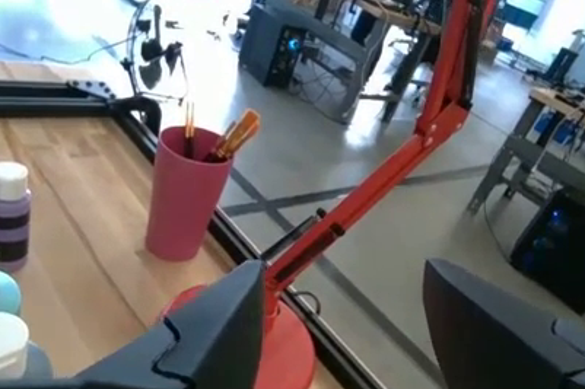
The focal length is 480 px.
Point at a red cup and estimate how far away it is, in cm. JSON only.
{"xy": [190, 179], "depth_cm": 45.1}
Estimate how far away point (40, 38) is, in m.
2.925
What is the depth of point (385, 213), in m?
2.593
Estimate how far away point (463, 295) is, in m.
0.089
